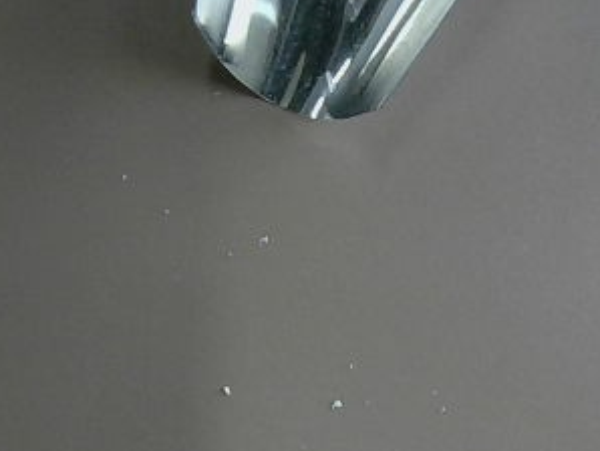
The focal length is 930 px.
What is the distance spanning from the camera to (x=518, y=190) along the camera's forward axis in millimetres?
328

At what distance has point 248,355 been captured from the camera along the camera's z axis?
1.105ft

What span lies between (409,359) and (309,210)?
6.5 cm

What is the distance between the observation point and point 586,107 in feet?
1.07

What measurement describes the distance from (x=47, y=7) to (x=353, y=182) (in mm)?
121

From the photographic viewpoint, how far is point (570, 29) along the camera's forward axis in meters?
0.33

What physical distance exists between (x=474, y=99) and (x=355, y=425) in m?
0.12

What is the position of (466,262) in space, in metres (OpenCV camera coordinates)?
(0.059, 0.013, 0.330)

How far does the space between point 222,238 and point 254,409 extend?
62 mm

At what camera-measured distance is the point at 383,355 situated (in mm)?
333

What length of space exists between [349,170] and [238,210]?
0.137 feet

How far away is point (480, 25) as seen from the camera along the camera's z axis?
0.33 meters

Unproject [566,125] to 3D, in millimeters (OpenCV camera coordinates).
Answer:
(95, -36, 327)

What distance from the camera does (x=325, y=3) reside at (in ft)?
1.06

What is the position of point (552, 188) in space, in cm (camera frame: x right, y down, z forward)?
(9.0, -1.4, 32.7)

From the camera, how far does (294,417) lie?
336 mm

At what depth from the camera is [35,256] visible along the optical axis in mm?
342

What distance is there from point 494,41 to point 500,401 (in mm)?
130
